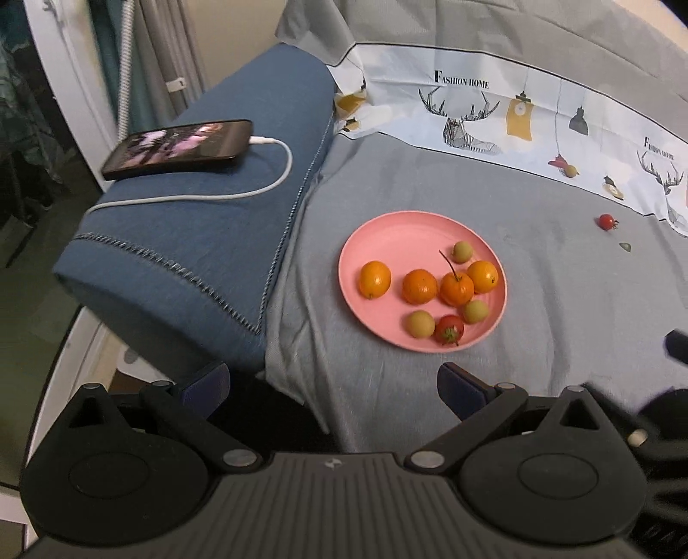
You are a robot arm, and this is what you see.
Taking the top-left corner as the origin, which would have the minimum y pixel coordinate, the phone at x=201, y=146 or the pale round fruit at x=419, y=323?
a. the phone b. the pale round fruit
a
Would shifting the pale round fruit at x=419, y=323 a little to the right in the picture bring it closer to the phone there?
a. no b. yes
a
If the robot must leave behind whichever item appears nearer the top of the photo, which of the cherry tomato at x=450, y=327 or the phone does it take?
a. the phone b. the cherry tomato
b
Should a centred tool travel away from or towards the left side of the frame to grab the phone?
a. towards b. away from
a
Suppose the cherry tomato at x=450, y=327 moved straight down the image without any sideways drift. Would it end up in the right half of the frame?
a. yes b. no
a
